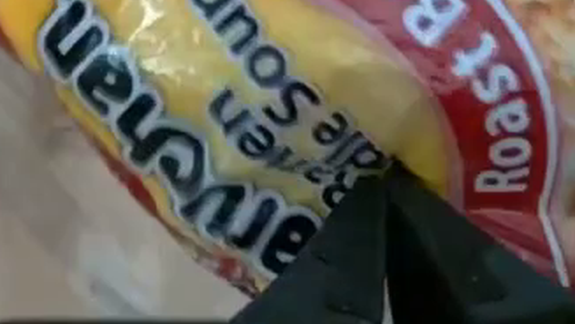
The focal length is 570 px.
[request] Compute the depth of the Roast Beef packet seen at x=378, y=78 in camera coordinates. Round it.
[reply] 9 cm or so.
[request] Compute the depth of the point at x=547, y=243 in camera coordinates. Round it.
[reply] 11 cm or so.
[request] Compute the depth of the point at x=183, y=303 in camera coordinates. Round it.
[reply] 18 cm or so.
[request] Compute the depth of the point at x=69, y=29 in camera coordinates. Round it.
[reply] 10 cm or so.
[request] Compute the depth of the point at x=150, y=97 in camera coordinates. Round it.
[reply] 10 cm or so.
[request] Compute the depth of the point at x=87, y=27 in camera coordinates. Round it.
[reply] 10 cm or so.
